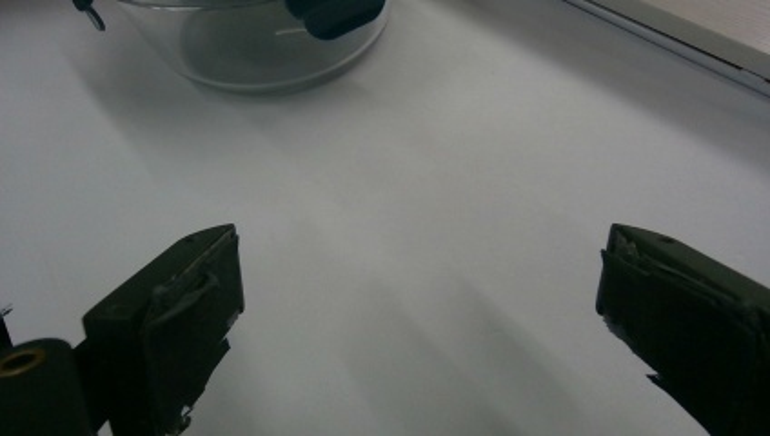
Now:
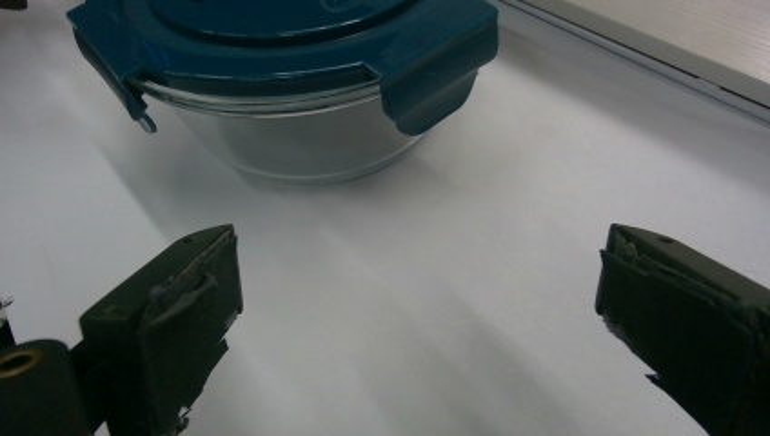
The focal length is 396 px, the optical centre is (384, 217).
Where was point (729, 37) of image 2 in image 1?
out of view
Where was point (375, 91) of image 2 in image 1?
moved
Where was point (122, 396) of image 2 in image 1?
on the gripper
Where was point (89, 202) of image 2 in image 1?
[90, 200]
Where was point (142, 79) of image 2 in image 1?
moved
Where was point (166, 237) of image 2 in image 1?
[172, 239]
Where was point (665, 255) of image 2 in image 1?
on the gripper
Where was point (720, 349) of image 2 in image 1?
on the gripper
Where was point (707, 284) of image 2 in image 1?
on the gripper
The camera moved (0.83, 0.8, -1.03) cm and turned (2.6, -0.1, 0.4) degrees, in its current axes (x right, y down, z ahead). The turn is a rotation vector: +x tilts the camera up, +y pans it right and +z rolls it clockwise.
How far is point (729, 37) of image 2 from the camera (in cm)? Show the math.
Match in image 1: out of view, so can't triangulate
Depth by eye ≈ 19.9 cm
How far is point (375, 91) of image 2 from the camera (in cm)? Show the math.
Match in image 1: it moved, so can't triangulate
Depth by eye ≈ 11.8 cm
